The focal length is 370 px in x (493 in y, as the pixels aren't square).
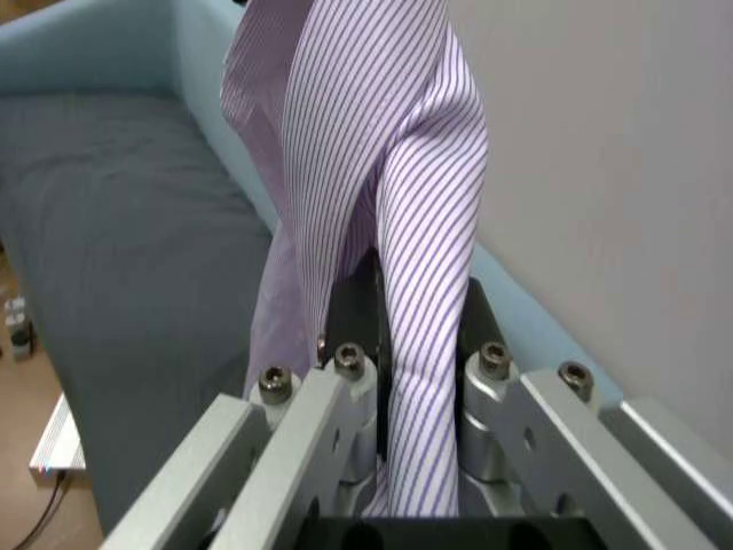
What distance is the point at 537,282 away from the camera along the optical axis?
2.620 ft

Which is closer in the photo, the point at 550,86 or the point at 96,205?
the point at 550,86

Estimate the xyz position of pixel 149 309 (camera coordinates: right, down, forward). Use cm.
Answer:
(-50.3, 5.7, 87.4)

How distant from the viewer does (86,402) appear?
72.5cm

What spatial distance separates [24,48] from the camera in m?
1.184

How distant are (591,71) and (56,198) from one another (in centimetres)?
125.2

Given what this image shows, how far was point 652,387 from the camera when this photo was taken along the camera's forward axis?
0.688 m

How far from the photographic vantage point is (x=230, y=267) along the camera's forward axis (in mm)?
1048

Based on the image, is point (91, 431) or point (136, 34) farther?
point (136, 34)

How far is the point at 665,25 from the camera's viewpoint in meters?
0.557

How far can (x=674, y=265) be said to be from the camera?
623 millimetres

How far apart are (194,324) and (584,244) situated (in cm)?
86.3

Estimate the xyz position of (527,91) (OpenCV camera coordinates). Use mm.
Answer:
(320, -271, 720)

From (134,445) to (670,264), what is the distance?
994 millimetres

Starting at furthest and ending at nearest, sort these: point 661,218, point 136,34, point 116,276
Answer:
point 136,34, point 116,276, point 661,218

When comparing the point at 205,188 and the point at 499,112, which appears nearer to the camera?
the point at 499,112

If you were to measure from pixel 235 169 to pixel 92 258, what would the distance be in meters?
0.517

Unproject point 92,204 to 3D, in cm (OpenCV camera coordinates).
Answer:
(-73.5, -14.9, 100.3)

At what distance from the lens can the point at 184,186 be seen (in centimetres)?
118.9

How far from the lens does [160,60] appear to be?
1438mm

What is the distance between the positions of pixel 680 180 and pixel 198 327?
976mm

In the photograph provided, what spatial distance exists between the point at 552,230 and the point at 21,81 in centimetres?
162.3

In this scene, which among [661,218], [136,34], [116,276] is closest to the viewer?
[661,218]
